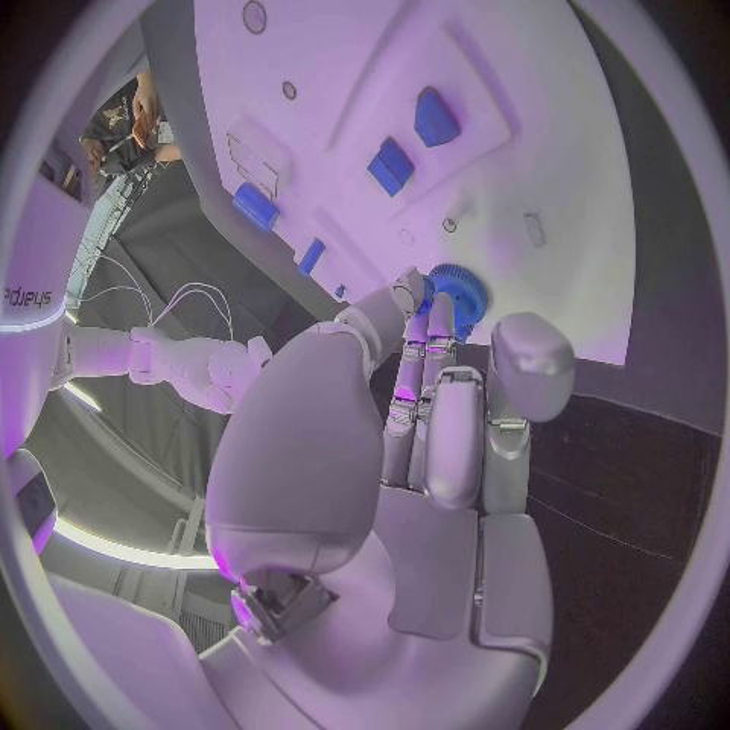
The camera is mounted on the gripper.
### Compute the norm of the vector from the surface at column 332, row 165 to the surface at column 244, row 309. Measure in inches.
Best guess: 48.8 in.

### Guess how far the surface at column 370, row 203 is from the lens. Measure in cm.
The camera is 15.2 cm from the surface at column 370, row 203.

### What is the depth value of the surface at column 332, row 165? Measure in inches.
Roughly 5.4 in from the viewpoint.

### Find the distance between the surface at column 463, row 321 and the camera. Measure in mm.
I'd say 183 mm.

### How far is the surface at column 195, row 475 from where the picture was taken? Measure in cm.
That's 95.4 cm.

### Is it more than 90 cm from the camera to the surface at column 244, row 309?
yes

